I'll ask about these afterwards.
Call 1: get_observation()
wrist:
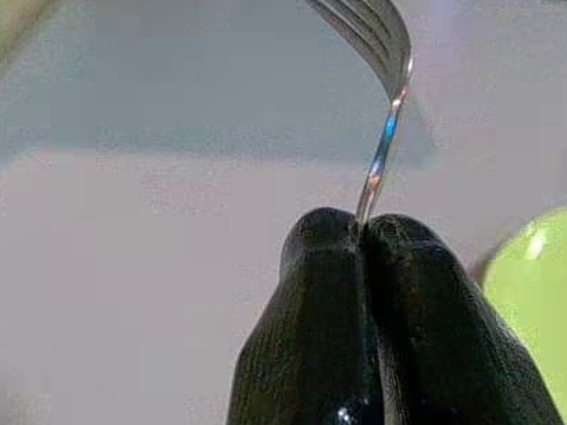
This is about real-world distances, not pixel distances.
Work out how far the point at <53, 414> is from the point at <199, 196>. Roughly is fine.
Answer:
~128 mm.
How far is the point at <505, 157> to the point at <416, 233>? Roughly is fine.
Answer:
~285 mm.
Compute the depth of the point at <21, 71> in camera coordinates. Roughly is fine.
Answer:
~388 mm.
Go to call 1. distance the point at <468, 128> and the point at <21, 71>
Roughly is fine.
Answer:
~304 mm.
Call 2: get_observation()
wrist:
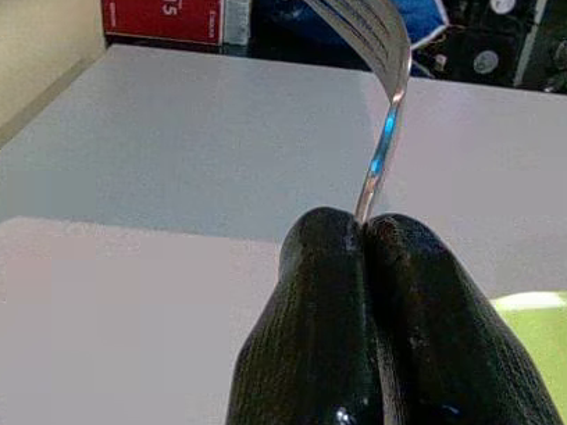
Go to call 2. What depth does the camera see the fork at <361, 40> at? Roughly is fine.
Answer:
~118 mm.
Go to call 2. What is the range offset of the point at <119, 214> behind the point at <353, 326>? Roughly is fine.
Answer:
~303 mm.
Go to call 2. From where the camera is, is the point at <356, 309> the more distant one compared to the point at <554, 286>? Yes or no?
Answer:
No.
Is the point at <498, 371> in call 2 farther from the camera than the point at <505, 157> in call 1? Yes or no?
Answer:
No.
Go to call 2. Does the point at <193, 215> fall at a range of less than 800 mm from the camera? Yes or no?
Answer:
Yes.
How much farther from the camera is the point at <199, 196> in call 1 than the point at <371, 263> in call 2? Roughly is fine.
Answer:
209 mm.
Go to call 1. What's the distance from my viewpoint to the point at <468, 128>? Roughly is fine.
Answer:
~370 mm.
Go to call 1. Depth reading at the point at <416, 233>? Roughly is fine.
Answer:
~87 mm.
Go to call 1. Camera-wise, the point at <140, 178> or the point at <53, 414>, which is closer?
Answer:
The point at <53, 414>.
